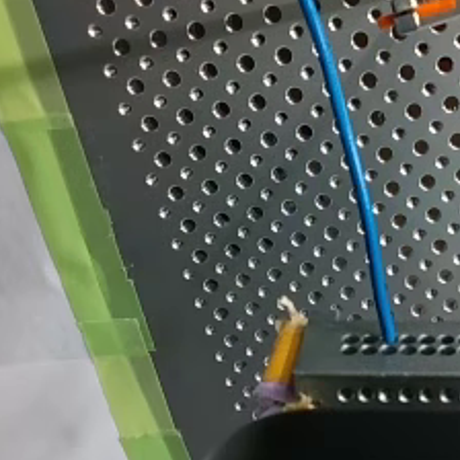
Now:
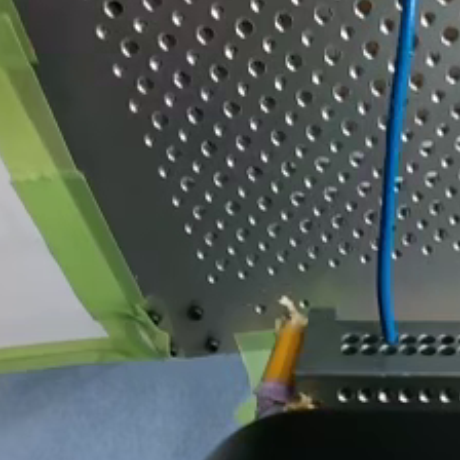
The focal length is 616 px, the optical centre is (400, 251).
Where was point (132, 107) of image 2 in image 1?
[228, 382]
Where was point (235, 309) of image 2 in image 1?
out of view
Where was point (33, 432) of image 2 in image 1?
out of view
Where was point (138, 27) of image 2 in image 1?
[240, 327]
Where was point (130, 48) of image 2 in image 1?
[231, 340]
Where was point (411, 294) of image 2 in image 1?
out of view
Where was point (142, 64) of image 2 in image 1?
[240, 352]
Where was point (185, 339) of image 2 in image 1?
out of view
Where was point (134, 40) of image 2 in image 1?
[236, 336]
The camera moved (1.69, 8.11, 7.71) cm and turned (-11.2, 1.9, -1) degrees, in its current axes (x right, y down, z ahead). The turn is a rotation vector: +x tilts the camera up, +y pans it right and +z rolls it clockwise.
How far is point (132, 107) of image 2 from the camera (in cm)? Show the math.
In image 1: (228, 382)
Lens distortion: small
Without the rotation = (228, 382) rotated by (11.2, -1.9, 1) degrees = (208, 257)
Disparity in y = 257 - 107 = 150 px
Pixels from centre = 257 - 251 = 6 px
Depth = (focal length * move down - pixels from centre * move ahead) / disparity = (616 * 8.11 - 6 * 7.71) / 150 = (4995.76 - 46.26) / 150 = 4949.5 / 150 = 33.0 cm
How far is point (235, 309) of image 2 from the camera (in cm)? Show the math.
In image 1: out of view, so can't triangulate
Depth by eye ~ 41.8 cm
